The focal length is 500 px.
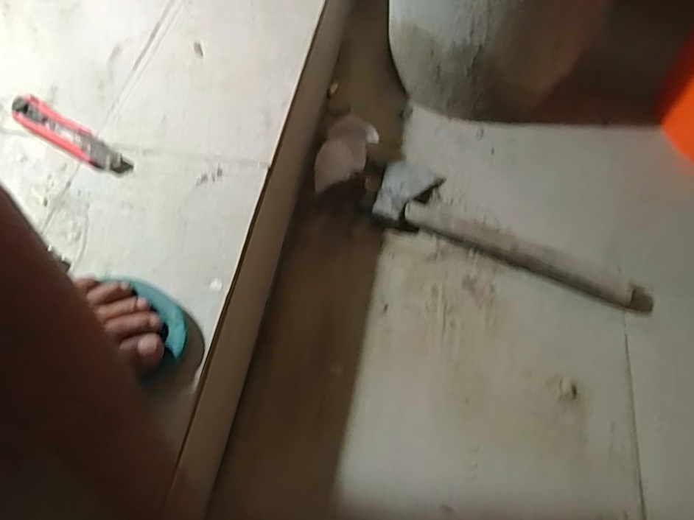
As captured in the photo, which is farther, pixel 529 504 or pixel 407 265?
pixel 407 265

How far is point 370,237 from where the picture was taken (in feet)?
2.028

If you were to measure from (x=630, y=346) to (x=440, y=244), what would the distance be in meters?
0.237

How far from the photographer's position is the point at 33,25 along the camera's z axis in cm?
63.5

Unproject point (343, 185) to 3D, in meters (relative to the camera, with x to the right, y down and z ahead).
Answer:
(-0.004, -0.097, 0.645)

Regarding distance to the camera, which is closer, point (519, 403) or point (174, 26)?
point (519, 403)

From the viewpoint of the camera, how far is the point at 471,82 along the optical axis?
25.67 inches

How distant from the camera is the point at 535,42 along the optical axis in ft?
1.900

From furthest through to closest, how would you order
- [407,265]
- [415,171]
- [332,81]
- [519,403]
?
[332,81] > [415,171] > [407,265] > [519,403]

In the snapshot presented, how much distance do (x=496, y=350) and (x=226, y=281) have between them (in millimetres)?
302

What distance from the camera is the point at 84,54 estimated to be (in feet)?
1.986

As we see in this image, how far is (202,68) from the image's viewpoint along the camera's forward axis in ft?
1.927

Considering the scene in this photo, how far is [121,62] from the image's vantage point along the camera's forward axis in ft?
1.944

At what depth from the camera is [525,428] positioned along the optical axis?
498 millimetres

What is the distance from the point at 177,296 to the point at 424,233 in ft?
1.016

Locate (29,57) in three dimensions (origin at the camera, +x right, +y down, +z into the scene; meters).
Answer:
(-0.387, -0.247, 0.603)

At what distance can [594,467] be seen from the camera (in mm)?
476

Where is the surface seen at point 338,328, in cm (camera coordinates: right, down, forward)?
(-1.0, 7.7, 56.3)

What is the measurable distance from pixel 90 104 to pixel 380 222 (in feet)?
1.198

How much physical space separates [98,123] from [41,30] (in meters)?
0.194

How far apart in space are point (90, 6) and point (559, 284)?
695 mm

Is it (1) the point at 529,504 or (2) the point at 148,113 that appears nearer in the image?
(1) the point at 529,504

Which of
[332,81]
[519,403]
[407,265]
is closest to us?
[519,403]
